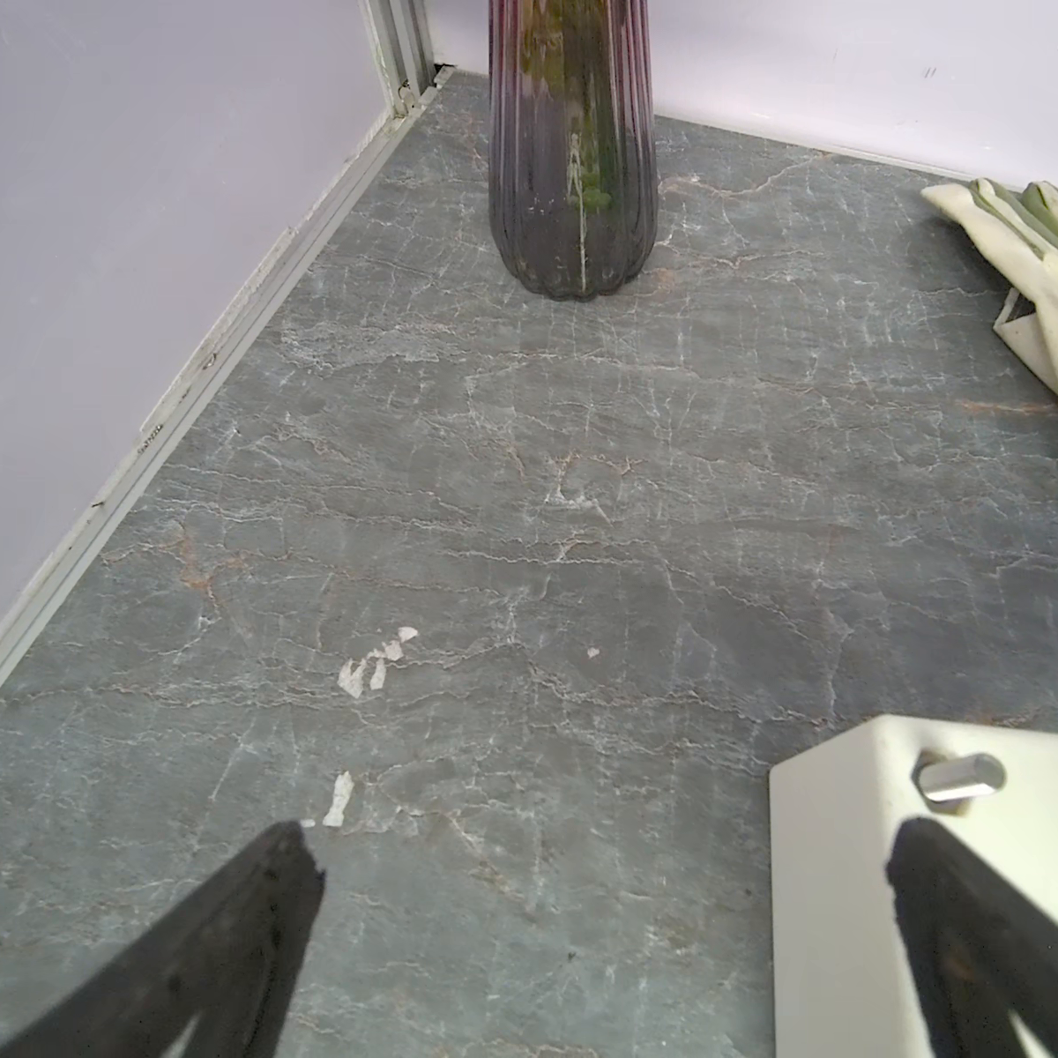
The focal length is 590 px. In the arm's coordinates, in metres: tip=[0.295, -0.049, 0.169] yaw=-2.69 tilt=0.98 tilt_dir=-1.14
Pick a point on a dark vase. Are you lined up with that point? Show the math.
Dark vase: at (572, 167)
Spot straight below the gripper: (574, 867)
Gap right in the image: about -0.005 m
Gap up in the image: about 0.308 m
Image right, in the arm's axes = (cos(yaw), sin(yaw)) = (cos(-2.69), sin(-2.69)) = (-0.900, -0.436)
Image up, in the arm's axes = (-sin(yaw), cos(yaw)) = (0.436, -0.900)
Move = gap right * image right + gap up * image up = -0.005 * (-0.900, -0.436) + 0.308 * (0.436, -0.900) = (0.139, -0.275) m
Target = tip + move = (0.295, -0.049) + (0.139, -0.275) = (0.434, -0.324) m
Length of the move = sqrt(0.139^2 + (-0.275)^2) = 0.308 m
Lined up (within 0.02 m)? 0.308 >= 0.02, so no
